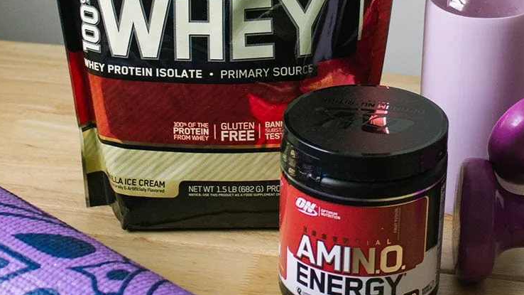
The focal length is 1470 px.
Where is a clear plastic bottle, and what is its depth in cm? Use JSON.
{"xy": [478, 33], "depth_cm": 90.9}
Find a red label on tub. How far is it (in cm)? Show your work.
Location: (355, 253)
Opposite edges: (280, 239), (439, 266)
Size in pixels = sqrt((439 - 280)^2 + (266 - 239)^2) = 161 px
Physical size: about 8.8 cm
Distance = focal length * physical size / size in pixels = 1470 * 8.8 / 161 = 80.3 cm
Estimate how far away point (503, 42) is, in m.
0.912
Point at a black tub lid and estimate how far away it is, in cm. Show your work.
Location: (366, 131)
Opposite edges: (283, 124), (446, 139)
Size in pixels = sqrt((446 - 283)^2 + (139 - 124)^2) = 164 px
Physical size: about 9.0 cm
Distance = focal length * physical size / size in pixels = 1470 * 9.0 / 164 = 80.7 cm
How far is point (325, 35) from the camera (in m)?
0.916
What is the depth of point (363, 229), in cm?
78.8
